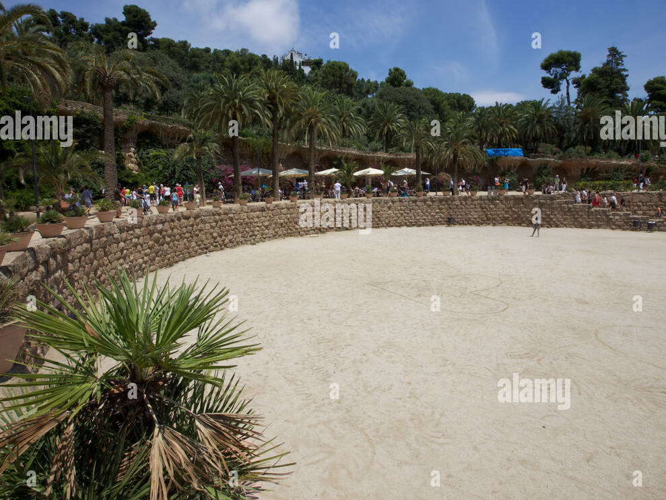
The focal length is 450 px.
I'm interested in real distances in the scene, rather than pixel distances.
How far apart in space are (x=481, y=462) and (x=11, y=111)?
101 ft

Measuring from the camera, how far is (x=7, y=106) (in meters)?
25.6

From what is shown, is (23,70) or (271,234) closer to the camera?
(23,70)

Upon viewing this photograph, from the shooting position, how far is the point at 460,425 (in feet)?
20.4

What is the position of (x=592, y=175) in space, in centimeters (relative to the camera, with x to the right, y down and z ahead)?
(3001, -859, 5123)

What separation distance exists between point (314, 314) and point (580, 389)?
6.26 m

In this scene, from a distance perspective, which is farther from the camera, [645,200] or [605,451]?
[645,200]

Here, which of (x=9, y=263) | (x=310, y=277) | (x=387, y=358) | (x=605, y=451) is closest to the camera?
(x=605, y=451)

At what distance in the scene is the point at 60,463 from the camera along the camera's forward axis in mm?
2989

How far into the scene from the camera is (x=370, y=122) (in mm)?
50880

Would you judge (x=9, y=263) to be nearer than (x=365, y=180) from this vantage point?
Yes

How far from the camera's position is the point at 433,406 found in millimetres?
6768

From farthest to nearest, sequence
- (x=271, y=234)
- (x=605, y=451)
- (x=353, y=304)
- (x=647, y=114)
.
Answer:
(x=647, y=114) > (x=271, y=234) > (x=353, y=304) > (x=605, y=451)

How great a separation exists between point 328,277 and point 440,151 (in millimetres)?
26066

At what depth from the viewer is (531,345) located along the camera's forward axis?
9197 millimetres

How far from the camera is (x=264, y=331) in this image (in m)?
10.1

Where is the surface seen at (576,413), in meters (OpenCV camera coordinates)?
(3.55, 2.38, 6.50)

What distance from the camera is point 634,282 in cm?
1483

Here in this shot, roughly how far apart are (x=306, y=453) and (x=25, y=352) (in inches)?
144

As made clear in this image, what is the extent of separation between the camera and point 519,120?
5707 cm

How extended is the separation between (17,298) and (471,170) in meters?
51.1

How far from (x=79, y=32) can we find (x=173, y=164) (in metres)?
36.8

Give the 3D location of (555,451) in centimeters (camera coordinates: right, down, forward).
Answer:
(278, 251, 557)
